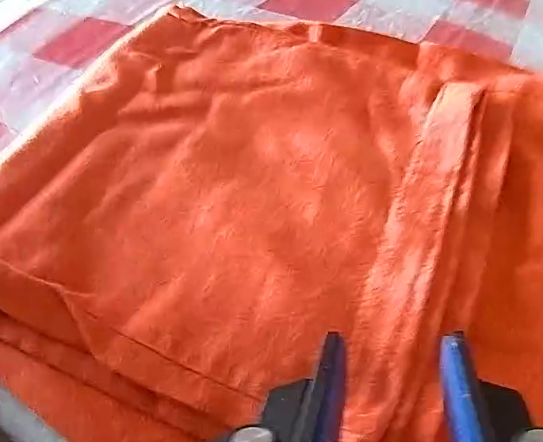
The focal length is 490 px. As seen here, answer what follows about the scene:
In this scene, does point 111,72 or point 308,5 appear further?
point 308,5

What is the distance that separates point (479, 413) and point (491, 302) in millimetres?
87

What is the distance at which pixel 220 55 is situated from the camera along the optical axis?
0.242m

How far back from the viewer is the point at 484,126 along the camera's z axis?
0.641 feet

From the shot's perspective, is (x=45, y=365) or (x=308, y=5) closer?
(x=45, y=365)

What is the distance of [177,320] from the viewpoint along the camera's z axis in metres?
0.155

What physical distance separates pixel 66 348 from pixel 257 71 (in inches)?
5.99

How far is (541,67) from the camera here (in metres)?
0.271

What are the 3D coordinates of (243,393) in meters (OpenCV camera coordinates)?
(-0.010, 0.050, 0.139)

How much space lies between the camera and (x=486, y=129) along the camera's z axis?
0.640 ft

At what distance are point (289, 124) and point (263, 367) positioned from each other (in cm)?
10.8

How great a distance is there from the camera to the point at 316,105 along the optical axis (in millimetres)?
215

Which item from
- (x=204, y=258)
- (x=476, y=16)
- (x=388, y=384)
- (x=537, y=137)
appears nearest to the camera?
(x=388, y=384)

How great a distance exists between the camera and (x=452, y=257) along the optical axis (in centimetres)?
16.2

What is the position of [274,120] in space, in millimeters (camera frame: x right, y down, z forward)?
(1, -44, 211)

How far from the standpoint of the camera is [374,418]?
129 mm

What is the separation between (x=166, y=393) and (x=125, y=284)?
0.043 meters
